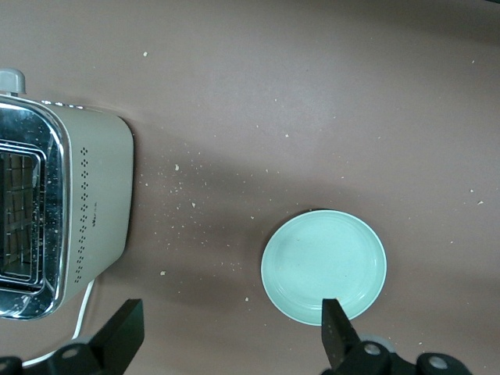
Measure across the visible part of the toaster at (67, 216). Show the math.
Actual span ≈ 22.9 cm
Endpoints: (67, 105), (67, 301)
Apparent span = 301 - 105 = 196 px
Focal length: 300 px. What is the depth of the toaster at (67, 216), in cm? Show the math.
Depth = focal length * actual span / apparent span = 300 * 22.9 / 196 = 35.1 cm
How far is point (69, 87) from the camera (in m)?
0.471
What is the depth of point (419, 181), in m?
0.475
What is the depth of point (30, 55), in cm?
46.5
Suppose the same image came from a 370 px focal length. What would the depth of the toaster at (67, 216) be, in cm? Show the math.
Depth = focal length * actual span / apparent span = 370 * 22.9 / 196 = 43.2 cm
